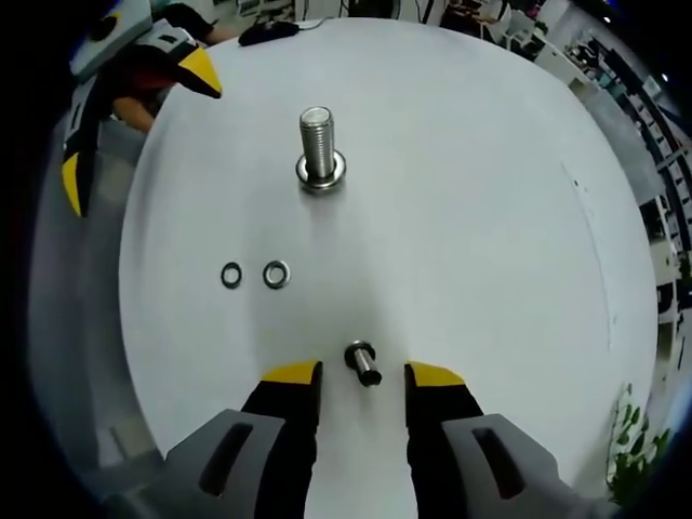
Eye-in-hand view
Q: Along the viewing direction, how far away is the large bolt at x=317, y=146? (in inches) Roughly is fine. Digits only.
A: 5
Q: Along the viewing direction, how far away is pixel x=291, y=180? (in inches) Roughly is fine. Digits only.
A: 7
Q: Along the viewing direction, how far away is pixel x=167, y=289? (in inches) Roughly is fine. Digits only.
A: 6
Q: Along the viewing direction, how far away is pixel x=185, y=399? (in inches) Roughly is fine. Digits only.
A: 5
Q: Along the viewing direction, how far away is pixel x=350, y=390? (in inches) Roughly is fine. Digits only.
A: 5
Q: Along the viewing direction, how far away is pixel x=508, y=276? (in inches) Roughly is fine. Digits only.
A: 6
